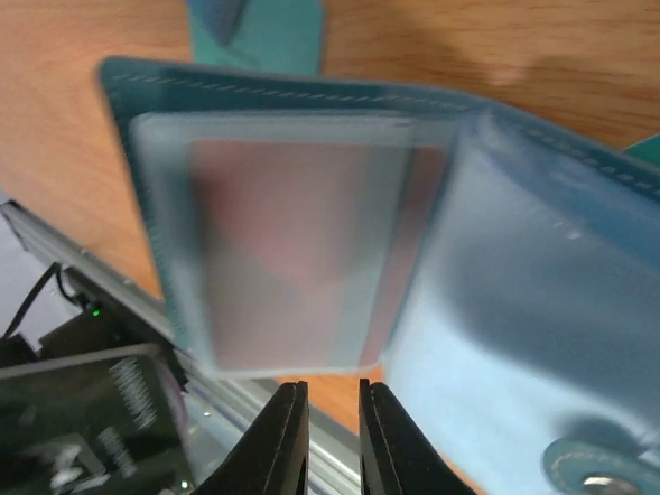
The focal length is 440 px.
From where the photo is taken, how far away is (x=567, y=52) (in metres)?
0.075

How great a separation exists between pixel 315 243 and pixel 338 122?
0.103ft

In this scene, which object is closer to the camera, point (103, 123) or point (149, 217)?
point (149, 217)

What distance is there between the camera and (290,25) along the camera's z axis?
0.365 ft

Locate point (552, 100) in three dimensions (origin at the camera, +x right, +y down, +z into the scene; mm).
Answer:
(41, -27, 81)

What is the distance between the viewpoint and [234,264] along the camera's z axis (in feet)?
0.348

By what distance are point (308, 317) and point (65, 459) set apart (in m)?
0.065

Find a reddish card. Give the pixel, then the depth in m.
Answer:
[289,241], 0.103 m

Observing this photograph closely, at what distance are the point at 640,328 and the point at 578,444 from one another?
0.094ft

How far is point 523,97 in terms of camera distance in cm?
8.4

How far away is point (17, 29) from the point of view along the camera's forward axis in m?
0.234

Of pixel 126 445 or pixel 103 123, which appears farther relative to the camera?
pixel 103 123

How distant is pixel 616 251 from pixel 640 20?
3.6cm

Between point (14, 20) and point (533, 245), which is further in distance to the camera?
point (14, 20)

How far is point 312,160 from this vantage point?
88mm

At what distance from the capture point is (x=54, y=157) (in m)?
0.312

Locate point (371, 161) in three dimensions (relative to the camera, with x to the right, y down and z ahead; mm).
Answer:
(8, -17, 89)

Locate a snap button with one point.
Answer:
(603,488)

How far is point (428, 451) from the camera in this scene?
2.49 inches
